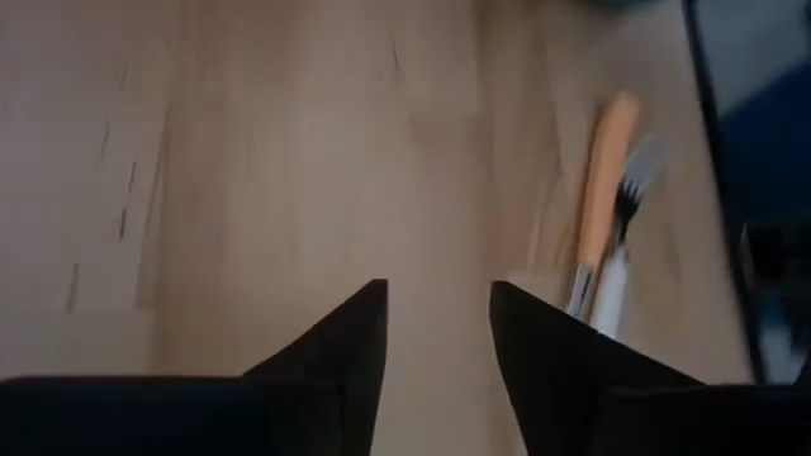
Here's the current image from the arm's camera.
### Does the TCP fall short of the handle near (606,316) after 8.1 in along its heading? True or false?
False

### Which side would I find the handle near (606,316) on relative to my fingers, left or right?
Right

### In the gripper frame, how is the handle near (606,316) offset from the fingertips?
Right: 3.6 in, down: 2.2 in, forward: 3.3 in

